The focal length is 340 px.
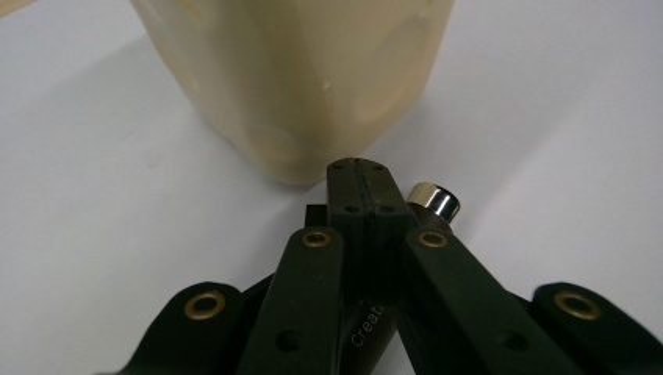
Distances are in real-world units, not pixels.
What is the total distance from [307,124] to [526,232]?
0.09m

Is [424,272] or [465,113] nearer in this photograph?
[424,272]

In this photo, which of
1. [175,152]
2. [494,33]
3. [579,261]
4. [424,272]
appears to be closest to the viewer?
[424,272]

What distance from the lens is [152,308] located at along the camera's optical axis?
10.8 cm

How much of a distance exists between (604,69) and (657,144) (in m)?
0.04

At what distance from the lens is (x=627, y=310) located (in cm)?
10.3

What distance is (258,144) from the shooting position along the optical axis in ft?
0.33

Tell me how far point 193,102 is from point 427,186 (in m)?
0.09

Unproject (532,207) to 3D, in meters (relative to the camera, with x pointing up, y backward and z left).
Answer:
(-0.007, -0.120, -0.072)

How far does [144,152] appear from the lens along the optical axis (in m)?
0.14

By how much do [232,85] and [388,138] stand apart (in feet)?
0.24

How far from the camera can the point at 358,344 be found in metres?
0.08

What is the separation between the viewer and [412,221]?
0.251 feet

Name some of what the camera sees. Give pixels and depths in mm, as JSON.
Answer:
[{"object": "silver end cap", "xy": [433, 202], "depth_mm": 102}]

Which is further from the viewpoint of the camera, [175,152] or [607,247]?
[175,152]

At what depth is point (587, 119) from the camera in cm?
13.7

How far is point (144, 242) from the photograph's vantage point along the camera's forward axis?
0.12m

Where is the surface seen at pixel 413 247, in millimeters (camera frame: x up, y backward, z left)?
(-12, -69, -17)
